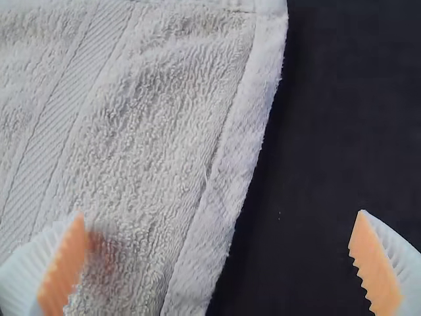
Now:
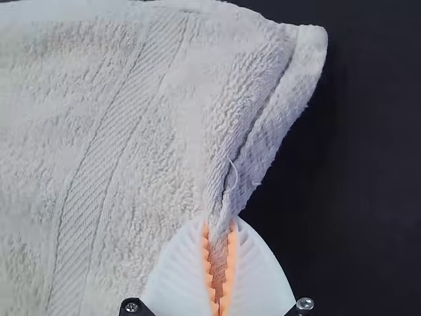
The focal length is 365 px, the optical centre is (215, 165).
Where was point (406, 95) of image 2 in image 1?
[377, 82]
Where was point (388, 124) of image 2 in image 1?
[356, 114]
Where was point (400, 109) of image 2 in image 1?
[370, 97]
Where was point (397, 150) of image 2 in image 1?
[367, 144]
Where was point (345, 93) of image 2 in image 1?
[305, 80]
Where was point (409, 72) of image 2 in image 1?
[380, 56]
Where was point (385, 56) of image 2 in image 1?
[352, 39]
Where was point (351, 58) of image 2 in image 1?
[312, 41]
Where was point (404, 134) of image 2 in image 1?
[375, 126]
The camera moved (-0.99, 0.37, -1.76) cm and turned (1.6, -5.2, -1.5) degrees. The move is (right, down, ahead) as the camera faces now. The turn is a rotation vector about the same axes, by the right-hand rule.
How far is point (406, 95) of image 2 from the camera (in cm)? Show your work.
In image 1: (377, 82)
Lens distortion: too large to triangulate
Depth by eye ≈ 14.6 cm
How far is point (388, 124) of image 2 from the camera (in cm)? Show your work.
In image 1: (356, 114)
Lens distortion: too large to triangulate
Depth by eye ≈ 14.4 cm
